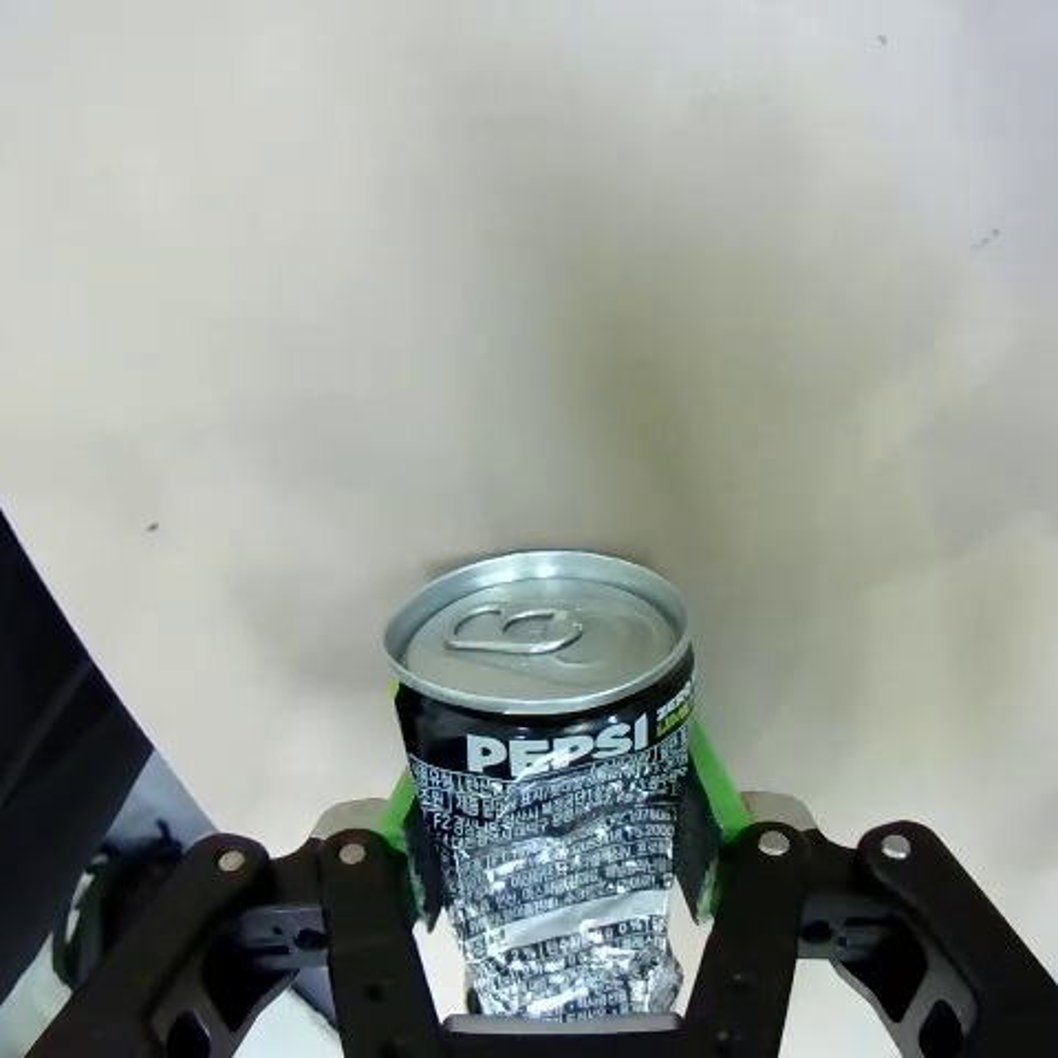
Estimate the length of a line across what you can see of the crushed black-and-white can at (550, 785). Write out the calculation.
Real size ≈ 4.3 cm
Opposite edges: (419, 799), (684, 772)
Size in the image = sqrt((684 - 419)^2 + (799 - 772)^2) = 266 px
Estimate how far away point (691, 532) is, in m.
0.146
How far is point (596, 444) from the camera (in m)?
0.141
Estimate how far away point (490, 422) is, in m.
0.142
